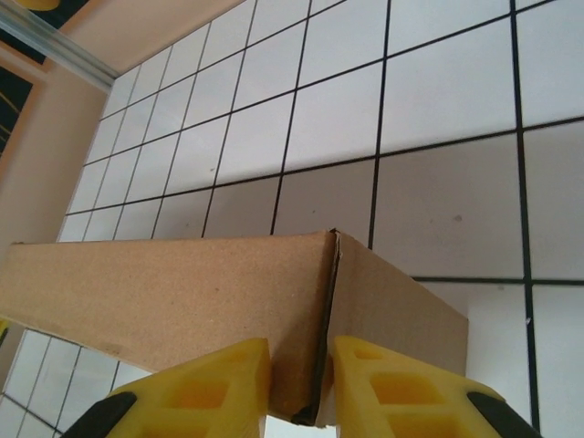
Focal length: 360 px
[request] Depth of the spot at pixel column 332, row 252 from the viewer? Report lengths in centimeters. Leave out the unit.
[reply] 9.8
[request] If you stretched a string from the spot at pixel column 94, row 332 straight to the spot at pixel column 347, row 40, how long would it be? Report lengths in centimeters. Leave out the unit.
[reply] 34.2
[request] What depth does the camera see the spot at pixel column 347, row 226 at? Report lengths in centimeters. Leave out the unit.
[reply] 28.9
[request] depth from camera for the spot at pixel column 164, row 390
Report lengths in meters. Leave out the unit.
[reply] 0.066
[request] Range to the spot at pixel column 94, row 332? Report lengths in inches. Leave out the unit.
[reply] 5.8
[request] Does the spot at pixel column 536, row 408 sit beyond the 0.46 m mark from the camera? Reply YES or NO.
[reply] NO
